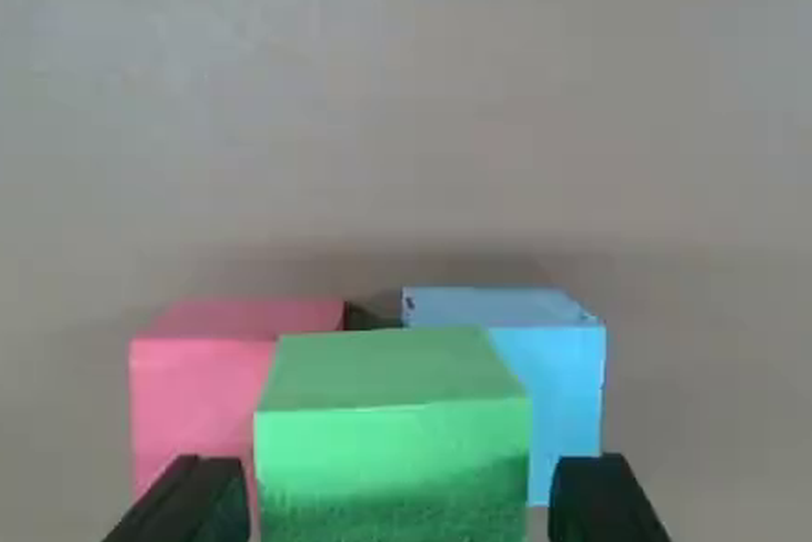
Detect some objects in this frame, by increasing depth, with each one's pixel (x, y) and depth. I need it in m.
pink cube: [197, 375]; 0.209 m
blue cube: [555, 348]; 0.220 m

